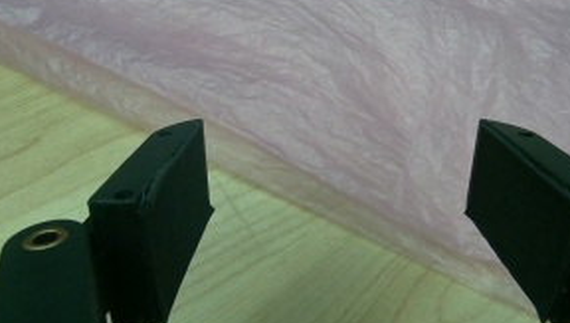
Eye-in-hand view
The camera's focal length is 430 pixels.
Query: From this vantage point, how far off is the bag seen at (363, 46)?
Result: 185 mm
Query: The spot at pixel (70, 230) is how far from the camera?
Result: 72 mm
